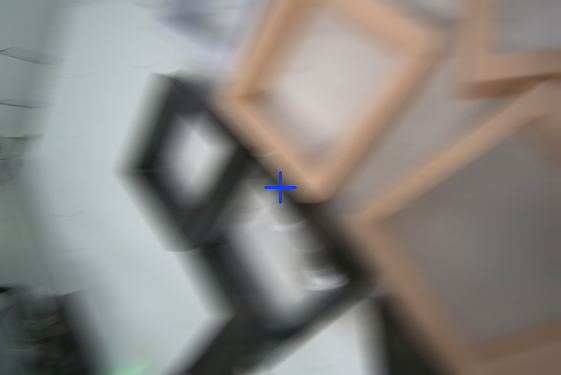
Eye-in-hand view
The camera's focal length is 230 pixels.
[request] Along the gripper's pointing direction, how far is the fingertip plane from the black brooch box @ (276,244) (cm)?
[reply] 3.2cm.
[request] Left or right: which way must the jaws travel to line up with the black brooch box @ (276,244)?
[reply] Left.
